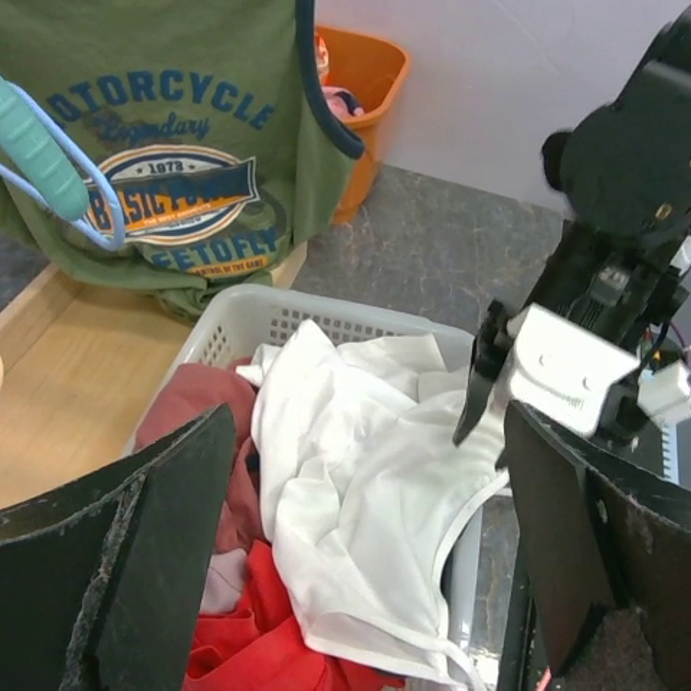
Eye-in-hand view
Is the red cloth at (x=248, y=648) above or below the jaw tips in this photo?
below

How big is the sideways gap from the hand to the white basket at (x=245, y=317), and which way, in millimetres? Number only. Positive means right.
-123

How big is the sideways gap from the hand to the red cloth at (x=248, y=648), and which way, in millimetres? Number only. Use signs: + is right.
-68

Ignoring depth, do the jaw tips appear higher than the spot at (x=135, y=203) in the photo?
no

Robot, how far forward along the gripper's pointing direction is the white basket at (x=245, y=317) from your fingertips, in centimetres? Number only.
29.1

